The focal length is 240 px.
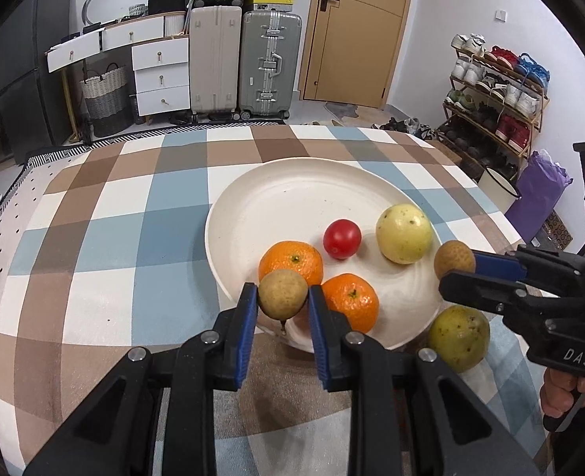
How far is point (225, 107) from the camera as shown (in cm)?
136.4

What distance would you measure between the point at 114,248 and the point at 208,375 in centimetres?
16.8

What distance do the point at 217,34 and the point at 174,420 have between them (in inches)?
61.59

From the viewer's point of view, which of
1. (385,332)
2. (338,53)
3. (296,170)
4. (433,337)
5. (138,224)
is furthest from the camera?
(338,53)

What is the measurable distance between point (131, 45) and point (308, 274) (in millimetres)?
1642

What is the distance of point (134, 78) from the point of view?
108.6 cm

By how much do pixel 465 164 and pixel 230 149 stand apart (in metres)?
1.575

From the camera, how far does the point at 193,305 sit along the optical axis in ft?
0.501

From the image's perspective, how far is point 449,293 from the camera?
11.3cm

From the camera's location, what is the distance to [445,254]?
12.2 cm

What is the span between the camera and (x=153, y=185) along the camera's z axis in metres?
0.228

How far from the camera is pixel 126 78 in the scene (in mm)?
1054

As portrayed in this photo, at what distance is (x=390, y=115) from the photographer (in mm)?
2121

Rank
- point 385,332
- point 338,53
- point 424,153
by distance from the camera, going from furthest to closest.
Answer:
point 338,53, point 424,153, point 385,332

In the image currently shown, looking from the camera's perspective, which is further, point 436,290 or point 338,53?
point 338,53

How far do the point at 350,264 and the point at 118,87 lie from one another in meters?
1.723

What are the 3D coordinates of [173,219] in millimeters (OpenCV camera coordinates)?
(-107, -16, 201)

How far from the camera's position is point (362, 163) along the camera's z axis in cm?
31.3

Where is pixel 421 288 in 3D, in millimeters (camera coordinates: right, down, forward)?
(106, 42, 176)

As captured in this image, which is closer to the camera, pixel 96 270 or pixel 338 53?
pixel 96 270

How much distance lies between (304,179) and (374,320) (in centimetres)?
16.3

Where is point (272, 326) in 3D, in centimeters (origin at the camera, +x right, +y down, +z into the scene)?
(-1.1, 5.0, 13.3)

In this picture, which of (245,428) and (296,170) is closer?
(245,428)
